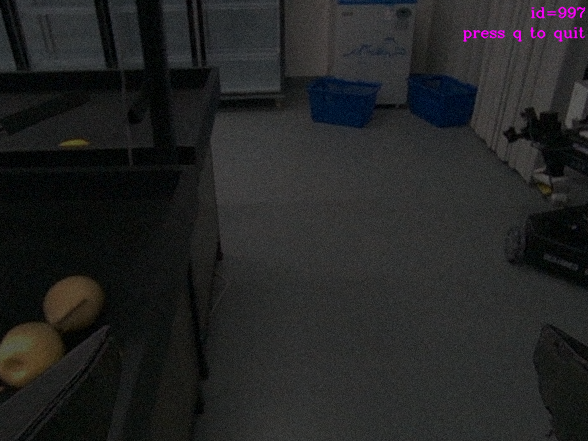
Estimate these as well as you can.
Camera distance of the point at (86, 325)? 27.6 inches
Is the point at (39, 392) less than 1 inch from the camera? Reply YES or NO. NO
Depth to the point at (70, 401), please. 3.1 inches
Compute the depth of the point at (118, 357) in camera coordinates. 3.9 inches
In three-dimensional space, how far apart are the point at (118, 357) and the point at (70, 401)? 0.8 inches
